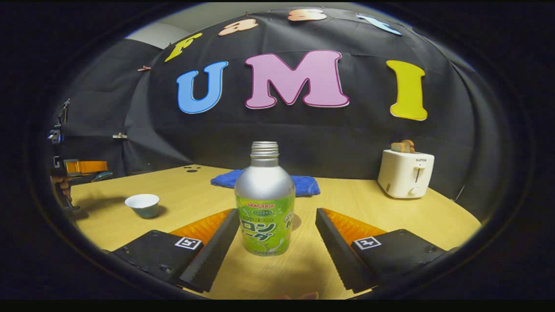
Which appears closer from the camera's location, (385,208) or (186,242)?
(186,242)

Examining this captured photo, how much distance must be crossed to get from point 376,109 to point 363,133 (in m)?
0.118

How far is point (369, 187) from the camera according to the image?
0.458 metres

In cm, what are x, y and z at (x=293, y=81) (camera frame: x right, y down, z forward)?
(6.0, -31.7, 51.8)

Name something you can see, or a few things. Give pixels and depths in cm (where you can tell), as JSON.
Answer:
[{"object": "small white teacup", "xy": [143, 204]}, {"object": "folded blue towel", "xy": [301, 184], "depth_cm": 46.8}]

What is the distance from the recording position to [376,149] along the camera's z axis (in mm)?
498

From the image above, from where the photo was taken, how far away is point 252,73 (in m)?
0.548

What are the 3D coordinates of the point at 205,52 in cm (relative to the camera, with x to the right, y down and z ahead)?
(-37.1, -60.7, 56.2)

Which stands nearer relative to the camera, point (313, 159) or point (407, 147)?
point (407, 147)

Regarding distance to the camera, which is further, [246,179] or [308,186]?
[308,186]

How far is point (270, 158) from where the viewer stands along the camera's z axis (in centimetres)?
16.4

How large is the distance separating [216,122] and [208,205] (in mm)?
450

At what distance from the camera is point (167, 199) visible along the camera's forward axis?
0.338m

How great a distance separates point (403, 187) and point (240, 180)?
40.8cm

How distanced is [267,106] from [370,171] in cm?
49.9

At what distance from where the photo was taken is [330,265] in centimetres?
15.1

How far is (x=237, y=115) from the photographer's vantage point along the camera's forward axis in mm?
615

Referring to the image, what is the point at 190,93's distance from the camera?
63.8 centimetres
